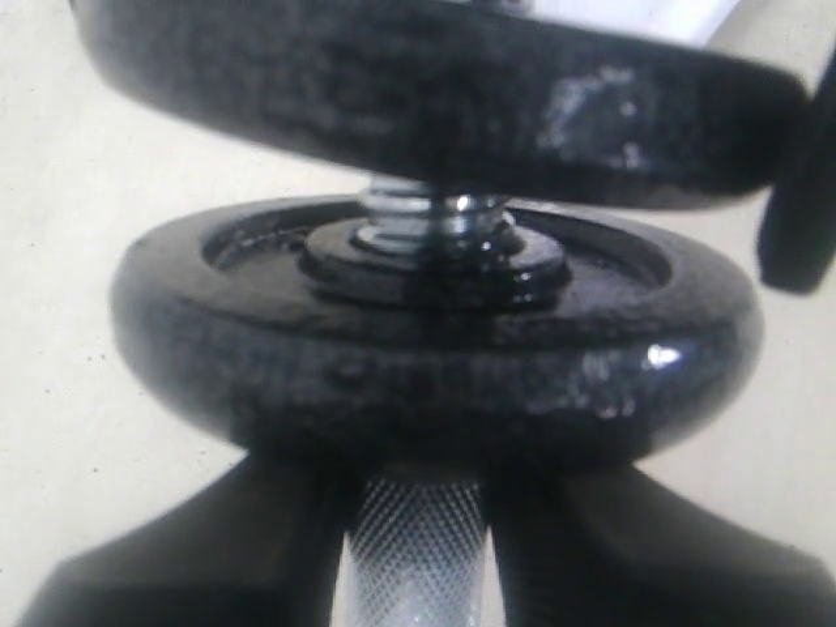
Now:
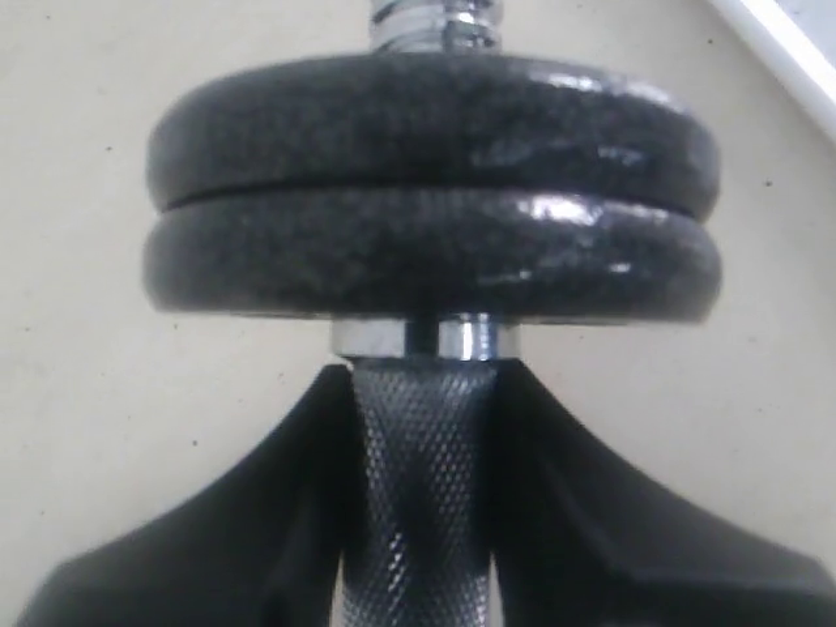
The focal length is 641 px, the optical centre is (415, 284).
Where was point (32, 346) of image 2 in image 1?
out of view
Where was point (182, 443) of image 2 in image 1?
[88, 506]
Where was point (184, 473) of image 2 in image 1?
[99, 527]
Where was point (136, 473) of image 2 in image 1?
[61, 544]
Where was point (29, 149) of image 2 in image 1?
out of view
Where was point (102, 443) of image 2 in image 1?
[25, 533]
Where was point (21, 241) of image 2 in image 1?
out of view
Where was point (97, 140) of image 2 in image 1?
out of view
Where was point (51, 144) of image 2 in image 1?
out of view
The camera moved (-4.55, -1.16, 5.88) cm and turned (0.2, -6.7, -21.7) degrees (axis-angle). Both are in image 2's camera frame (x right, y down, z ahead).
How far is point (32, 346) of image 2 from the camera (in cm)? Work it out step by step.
Match in image 1: out of view, so can't triangulate
Depth: about 23.2 cm
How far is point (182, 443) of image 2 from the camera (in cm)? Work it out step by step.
Match in image 1: (88, 506)
Lens distortion: small
With the camera's turn undone = (88, 506) rotated by (-0.2, 6.7, 21.7) degrees = (121, 380)
Parallax in y = 380 - 443 = -63 px
Pixels from centre = 380 - 284 = 96 px
Depth = (focal length * move down - pixels from centre * move ahead) / parallax = (641 * (-1.16) - 96 * 5.88) / (-63) = (-743.56 - 564.48) / (-63) = -1308.04 / (-63) = 20.8 cm
